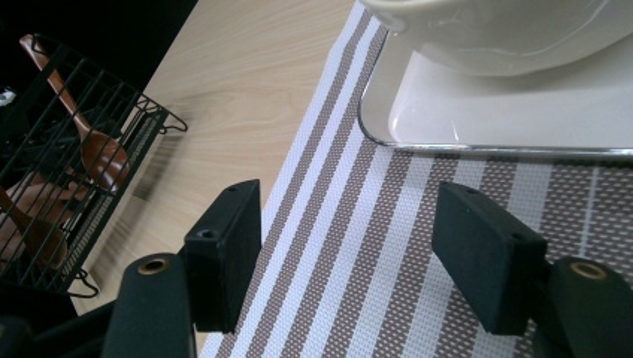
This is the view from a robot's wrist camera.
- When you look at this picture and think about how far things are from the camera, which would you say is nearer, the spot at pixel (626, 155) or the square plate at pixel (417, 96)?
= spot at pixel (626, 155)
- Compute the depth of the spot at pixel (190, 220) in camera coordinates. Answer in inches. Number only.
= 10.6
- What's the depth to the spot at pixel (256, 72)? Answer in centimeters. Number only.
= 31.7
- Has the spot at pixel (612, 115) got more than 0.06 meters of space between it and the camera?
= Yes
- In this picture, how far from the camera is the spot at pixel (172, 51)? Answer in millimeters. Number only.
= 598
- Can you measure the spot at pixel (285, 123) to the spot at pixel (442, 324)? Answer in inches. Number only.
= 6.8
